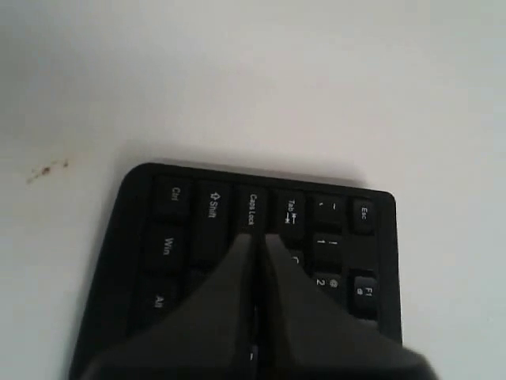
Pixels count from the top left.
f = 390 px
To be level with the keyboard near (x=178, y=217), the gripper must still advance 6.5 centimetres.
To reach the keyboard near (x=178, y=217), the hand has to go left.
